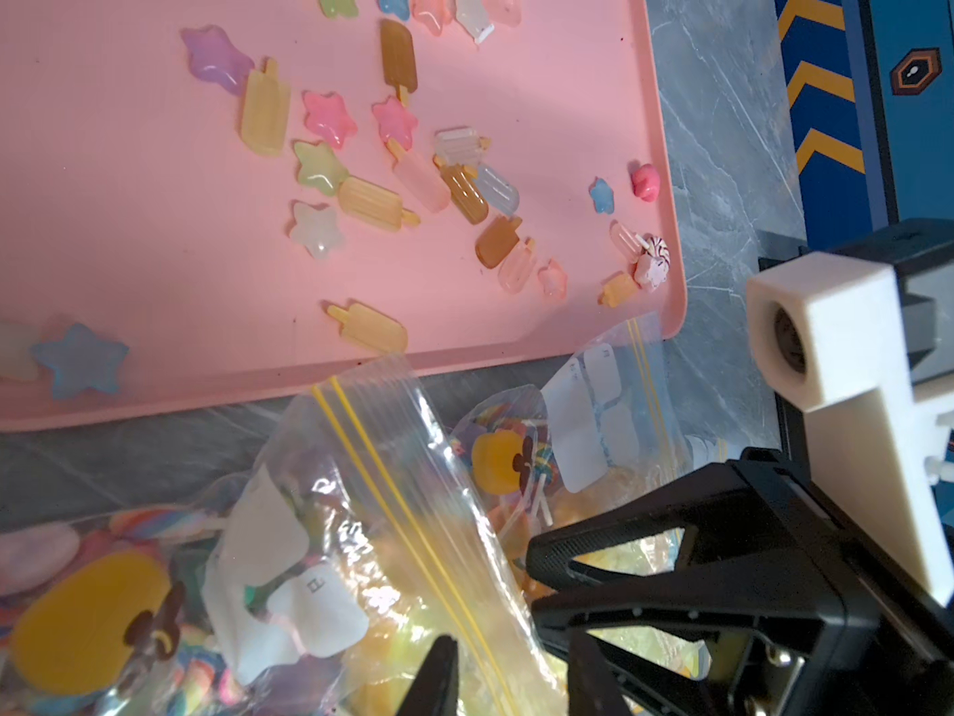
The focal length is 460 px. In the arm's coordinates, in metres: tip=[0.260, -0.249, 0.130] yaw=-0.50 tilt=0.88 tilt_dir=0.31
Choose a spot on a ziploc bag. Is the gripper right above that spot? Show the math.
Ziploc bag: at (347, 597)
Spot straight below the gripper: (334, 566)
Offset right in the image ≈ -0.017 m, after correcting for the viewing angle (in raw pixels, the point is right of the landing spot)
Offset up in the image ≈ 0.004 m
Image right, in the arm's axes = (cos(yaw), sin(yaw)) = (cos(-0.50), sin(-0.50)) = (0.878, -0.479)
Image up, in the arm's axes = (-sin(yaw), cos(yaw)) = (0.479, 0.878)
Move = offset right * image right + offset up * image up = -0.017 * (0.878, -0.479) + 0.004 * (0.479, 0.878) = (-0.013, 0.012) m
Goal = tip + move = (0.260, -0.249) + (-0.013, 0.012) = (0.247, -0.237) m
Length of the move = sqrt((-0.013)^2 + 0.012^2) = 0.018 m
Lined up (within 0.02 m)? 0.018 < 0.02, so yes
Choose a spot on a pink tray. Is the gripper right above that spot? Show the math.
Pink tray: at (80, 196)
Spot straight below the gripper: (334, 566)
Offset right in the image ≈ -0.083 m
Offset up in the image ≈ 0.115 m
Image right, in the arm's axes = (cos(yaw), sin(yaw)) = (cos(-0.50), sin(-0.50)) = (0.878, -0.479)
Image up, in the arm's axes = (-sin(yaw), cos(yaw)) = (0.479, 0.878)
Move = offset right * image right + offset up * image up = -0.083 * (0.878, -0.479) + 0.115 * (0.479, 0.878) = (-0.018, 0.141) m
Goal = tip + move = (0.260, -0.249) + (-0.018, 0.141) = (0.242, -0.108) m
Length of the move = sqrt((-0.018)^2 + 0.141^2) = 0.142 m
Lined up (within 0.02 m)? 0.142 >= 0.02, so no
